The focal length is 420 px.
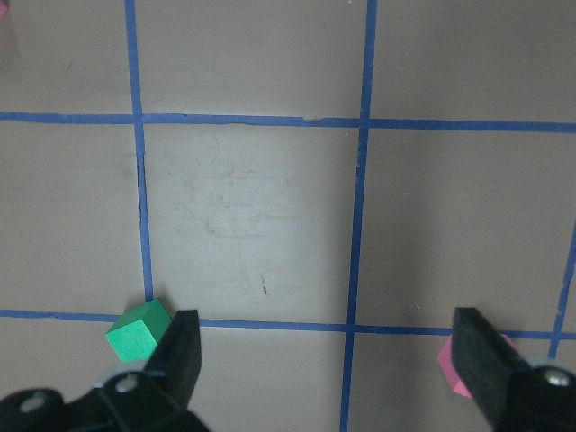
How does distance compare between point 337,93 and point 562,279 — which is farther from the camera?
point 562,279

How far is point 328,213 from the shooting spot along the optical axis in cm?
46.5

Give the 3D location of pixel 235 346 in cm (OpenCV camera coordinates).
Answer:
(-7.3, 16.0, 51.2)

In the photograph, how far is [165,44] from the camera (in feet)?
1.401

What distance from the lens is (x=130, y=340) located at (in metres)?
0.458

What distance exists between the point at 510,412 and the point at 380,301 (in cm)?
41.6

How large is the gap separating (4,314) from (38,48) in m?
0.319

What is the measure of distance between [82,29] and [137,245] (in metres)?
0.234

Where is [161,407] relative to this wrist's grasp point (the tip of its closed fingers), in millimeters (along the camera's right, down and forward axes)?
(-40, 2, -71)

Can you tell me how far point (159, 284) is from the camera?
496mm

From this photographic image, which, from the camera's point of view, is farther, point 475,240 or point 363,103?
point 475,240

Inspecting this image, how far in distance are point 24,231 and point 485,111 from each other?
0.525 meters

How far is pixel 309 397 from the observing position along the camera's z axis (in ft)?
1.727

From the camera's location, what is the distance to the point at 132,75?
0.436m

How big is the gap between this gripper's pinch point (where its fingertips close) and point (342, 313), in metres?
0.348

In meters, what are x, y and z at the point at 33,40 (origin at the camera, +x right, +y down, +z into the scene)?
(-0.269, -0.179, 0.431)

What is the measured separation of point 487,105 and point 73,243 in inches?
18.83

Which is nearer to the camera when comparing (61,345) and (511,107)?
(511,107)

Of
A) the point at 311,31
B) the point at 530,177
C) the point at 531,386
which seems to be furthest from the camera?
the point at 530,177

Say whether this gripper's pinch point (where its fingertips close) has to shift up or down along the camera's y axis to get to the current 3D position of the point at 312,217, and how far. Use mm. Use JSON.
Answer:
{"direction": "up", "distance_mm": 36}

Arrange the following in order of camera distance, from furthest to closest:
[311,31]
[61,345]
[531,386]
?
[61,345], [311,31], [531,386]

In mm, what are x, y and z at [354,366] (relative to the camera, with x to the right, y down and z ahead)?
(72, 185, 513)

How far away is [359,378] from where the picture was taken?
20.33 inches

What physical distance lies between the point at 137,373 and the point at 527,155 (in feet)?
1.473

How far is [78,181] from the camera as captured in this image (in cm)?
46.7

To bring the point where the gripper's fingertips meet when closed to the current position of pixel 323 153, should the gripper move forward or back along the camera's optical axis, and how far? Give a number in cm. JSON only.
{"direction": "forward", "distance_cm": 28.9}

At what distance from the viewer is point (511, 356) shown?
0.361ft
